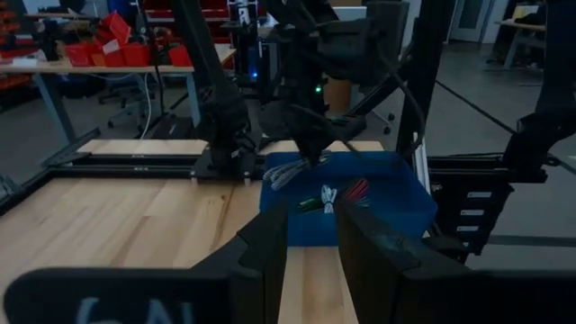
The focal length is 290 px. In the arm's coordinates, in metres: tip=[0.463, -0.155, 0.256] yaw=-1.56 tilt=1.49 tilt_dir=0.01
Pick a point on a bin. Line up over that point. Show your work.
Bin: pixel (304, 229)
Going straight down, the gripper lands: below the picture
Gap right in the picture ≈ 0.013 m
Gap up in the picture ≈ 0.250 m
Picture right, in the arm's axes = (cos(yaw), sin(yaw)) = (cos(-1.56), sin(-1.56)) = (0.011, -1.000)
Picture up, in the arm's axes = (-sin(yaw), cos(yaw)) = (1.000, 0.011)
Move = gap right × picture right + gap up × picture up = 0.013 × (0.011, -1.000) + 0.250 × (1.000, 0.011) = (0.250, -0.010) m
Goal = tip + move = (0.463, -0.155) + (0.250, -0.010) = (0.713, -0.165) m
Length of the move = √(0.250² + (-0.010)²) = 0.250 m
Already lined up (within 0.02 m)? 0.250 ≥ 0.02, so no
